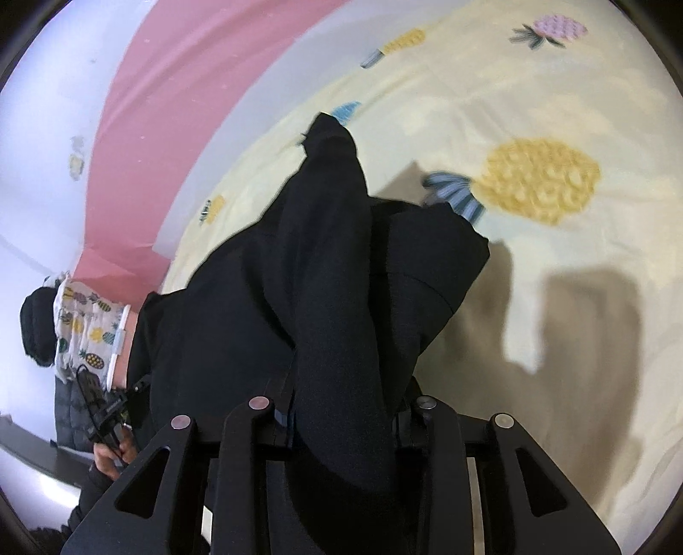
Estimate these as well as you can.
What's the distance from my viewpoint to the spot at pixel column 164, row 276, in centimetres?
around 129.1 cm

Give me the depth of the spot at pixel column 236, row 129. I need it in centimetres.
around 65.3 cm

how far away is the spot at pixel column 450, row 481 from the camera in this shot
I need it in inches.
around 1.8 in

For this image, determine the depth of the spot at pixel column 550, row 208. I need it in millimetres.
around 138 mm

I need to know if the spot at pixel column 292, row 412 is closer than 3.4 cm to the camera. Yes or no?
no

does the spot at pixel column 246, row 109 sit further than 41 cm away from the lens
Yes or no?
yes

